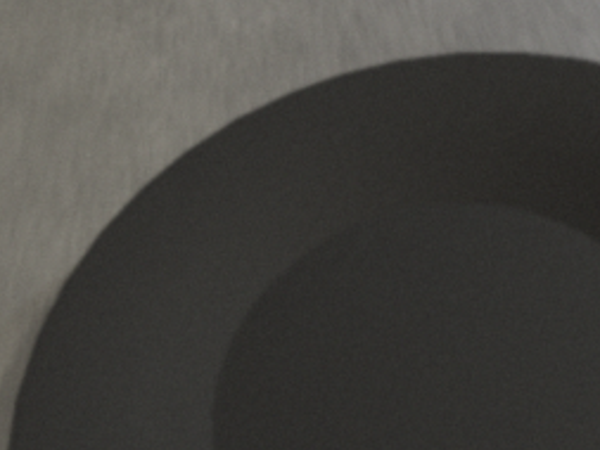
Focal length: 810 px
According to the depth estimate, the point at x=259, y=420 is 0.198 metres from the camera.
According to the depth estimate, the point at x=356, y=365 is 0.201 metres from the camera.
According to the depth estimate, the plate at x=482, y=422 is 0.182 metres from the camera.
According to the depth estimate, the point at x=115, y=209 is 0.267 metres from the camera.
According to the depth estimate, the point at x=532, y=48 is 0.267 metres from the camera.
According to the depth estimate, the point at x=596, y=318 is 0.192 metres from the camera.
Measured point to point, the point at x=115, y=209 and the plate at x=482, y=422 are 0.142 metres apart.
